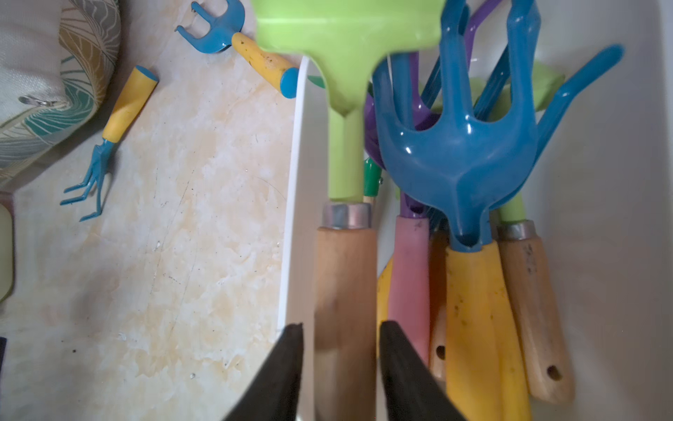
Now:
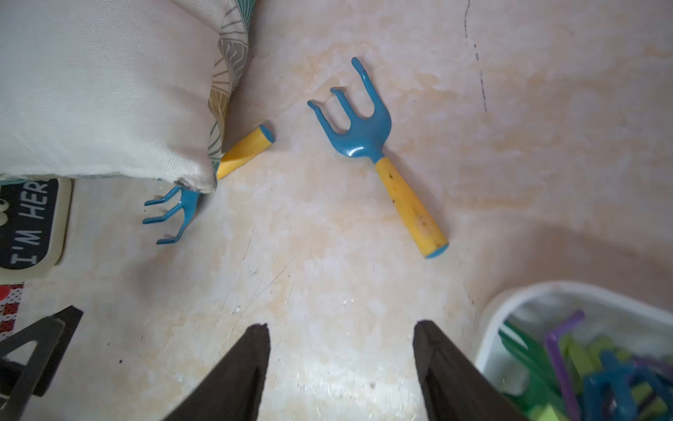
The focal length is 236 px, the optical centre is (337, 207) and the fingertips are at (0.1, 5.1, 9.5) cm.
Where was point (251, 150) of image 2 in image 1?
[136, 93]
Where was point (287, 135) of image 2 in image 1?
[167, 70]
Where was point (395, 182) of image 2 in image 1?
[246, 45]
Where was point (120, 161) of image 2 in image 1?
out of view
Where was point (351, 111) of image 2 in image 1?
[210, 17]
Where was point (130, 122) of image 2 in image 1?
out of view
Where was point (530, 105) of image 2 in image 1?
out of view
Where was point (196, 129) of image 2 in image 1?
[40, 56]
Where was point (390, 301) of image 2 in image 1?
[276, 160]
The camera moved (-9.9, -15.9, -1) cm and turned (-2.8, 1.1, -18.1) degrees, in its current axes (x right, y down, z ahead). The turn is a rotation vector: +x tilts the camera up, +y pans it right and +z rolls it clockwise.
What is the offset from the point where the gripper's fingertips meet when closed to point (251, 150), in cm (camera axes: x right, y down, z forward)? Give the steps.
Same point in image 1: (136, 93)
Lens distortion: small
With the camera's turn undone = (136, 93) rotated by (2.8, -1.1, 18.1) degrees = (171, 16)
Shift in y = 16 - 150 = -134 px
Pixels from centre = 16 - 207 = -191 px
Depth = (focal length · move down - pixels from centre · move ahead) / shift = (236 · (-15.9) - (-191) · (-1)) / (-134) = (-3752.4 - 191) / (-134) = -3943.4 / (-134) = 29.4 cm
Right of the camera ≈ -10.8 cm
Down from the camera ≈ -6.7 cm
From the fingertips = (right, down, depth) - fingertips = (-10.8, -6.7, 29.4) - (0.1, 5.1, 9.5) = (-10.9, -11.8, 19.9) cm
Is that point where the fingertips would close? no
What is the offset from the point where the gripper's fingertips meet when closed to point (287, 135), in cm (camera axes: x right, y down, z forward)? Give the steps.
Same point in image 1: (167, 70)
Lens distortion: small
With the camera's turn undone = (167, 70) rotated by (2.8, -1.1, 18.1) degrees = (209, 3)
Shift in y = 3 - 135 = -132 px
Pixels from centre = 3 - 207 = -204 px
Depth = (focal length · move down - pixels from centre · move ahead) / shift = (236 · (-15.9) - (-204) · (-1)) / (-132) = (-3752.4 - 204) / (-132) = -3956.4 / (-132) = 30.0 cm
Right of the camera ≈ -6.4 cm
Down from the camera ≈ -8.5 cm
From the fingertips = (right, down, depth) - fingertips = (-6.4, -8.5, 30.0) - (0.1, 5.1, 9.5) = (-6.5, -13.6, 20.5) cm
Is that point where the fingertips would close? no
